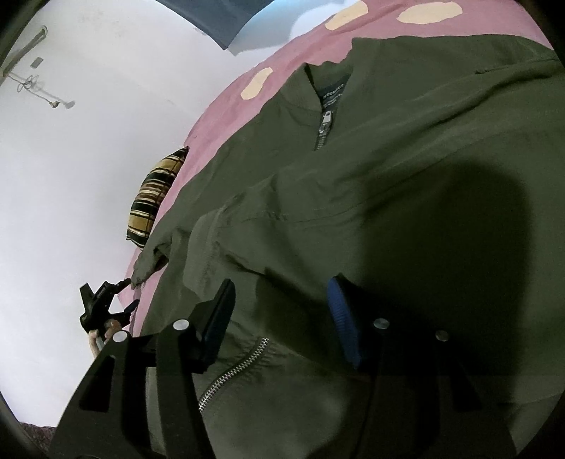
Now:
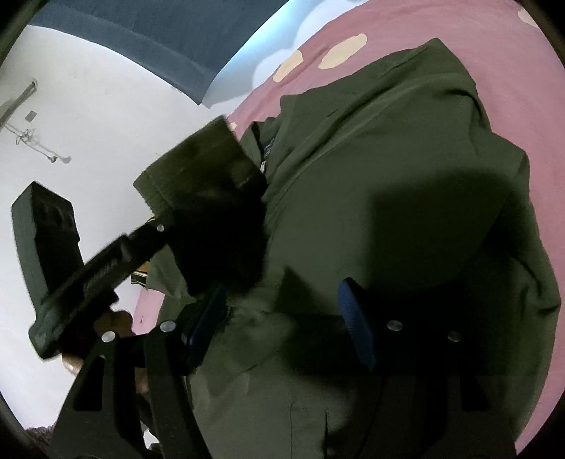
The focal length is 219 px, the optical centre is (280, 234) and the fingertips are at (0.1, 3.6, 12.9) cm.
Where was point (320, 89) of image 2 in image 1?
[419, 39]
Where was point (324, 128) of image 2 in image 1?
[466, 91]
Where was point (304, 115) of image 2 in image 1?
[401, 63]
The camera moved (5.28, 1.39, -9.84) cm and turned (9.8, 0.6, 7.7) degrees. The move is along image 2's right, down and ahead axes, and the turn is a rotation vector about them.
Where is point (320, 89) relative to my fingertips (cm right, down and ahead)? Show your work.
In image 1: (419, 39)
Lens distortion: too large to triangulate
Estimated depth: about 23.7 cm
Right of the camera: about 5.2 cm
Down from the camera: about -18.9 cm
Offset = (right, down, depth) - fingertips = (5.2, -18.9, 23.7) - (0.1, 3.6, 12.9) = (5.1, -22.5, 10.8) cm
If I closed now, would that point be between the fingertips? no
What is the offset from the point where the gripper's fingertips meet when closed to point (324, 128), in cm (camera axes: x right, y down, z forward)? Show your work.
In image 1: (466, 91)
Lens distortion: too large to triangulate
Estimated depth: about 16.6 cm
Right of the camera: about 3.7 cm
Down from the camera: about -8.9 cm
Offset = (right, down, depth) - fingertips = (3.7, -8.9, 16.6) - (0.1, 3.6, 12.9) = (3.6, -12.5, 3.7) cm
If I closed now, would that point be between the fingertips? no
